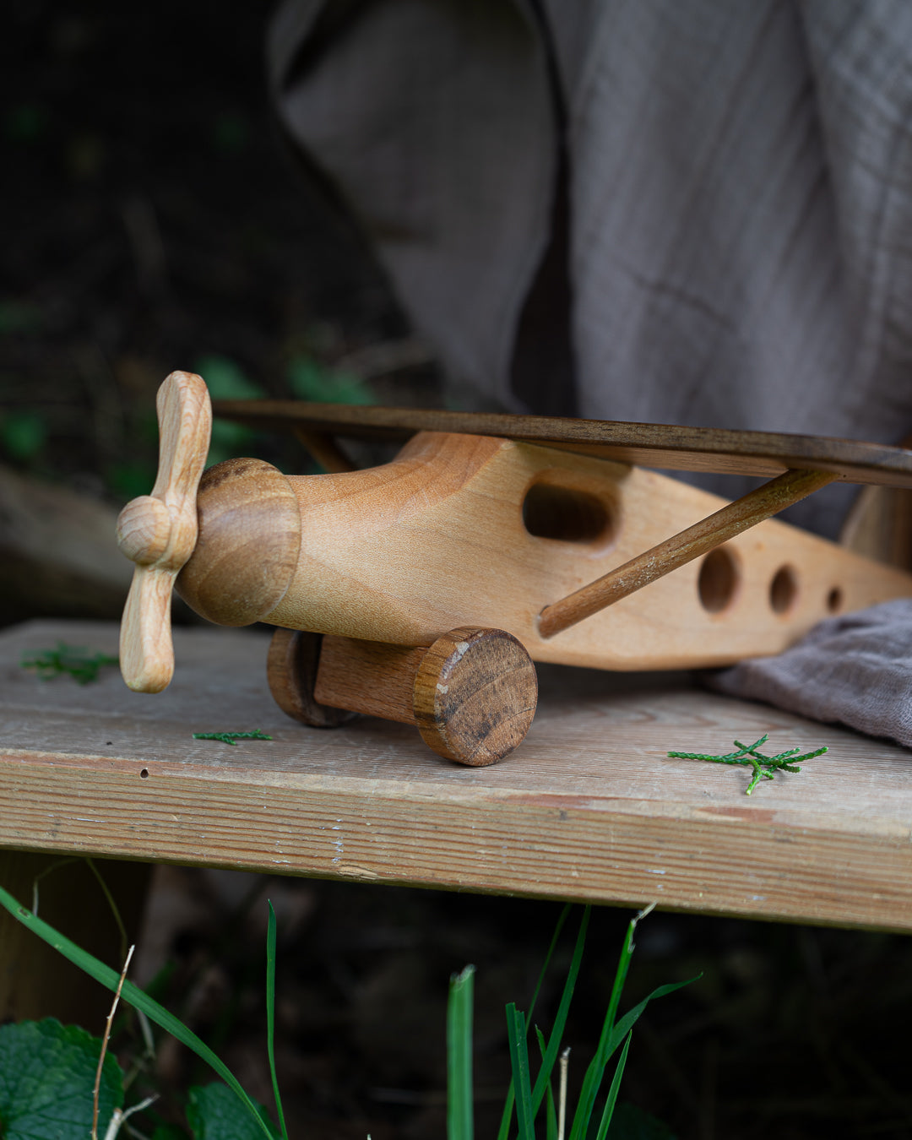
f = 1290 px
Side to side, the width of the dark wood wheel located at (475,696) is about 4.2 cm.
The longest side of the green cedar sprig located at (755,759) is approximately 4.8 cm.
The physical length of the wooden propeller comes to roughly 9.3 cm.
In this image, the depth of the green cedar sprig located at (755,759) is roughly 41.8 cm.
